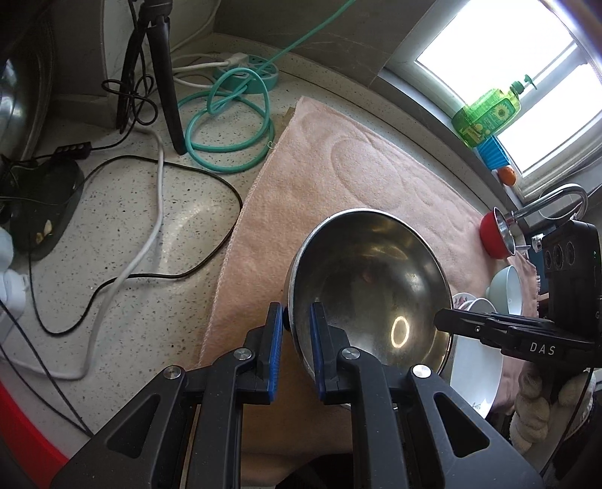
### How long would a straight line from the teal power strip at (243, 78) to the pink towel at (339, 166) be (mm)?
About 213 millimetres.

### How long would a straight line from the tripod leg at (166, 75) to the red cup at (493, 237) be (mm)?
About 560 millimetres.

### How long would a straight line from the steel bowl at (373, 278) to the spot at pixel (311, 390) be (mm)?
About 110 millimetres.

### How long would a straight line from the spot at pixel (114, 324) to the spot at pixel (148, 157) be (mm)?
About 189 millimetres.

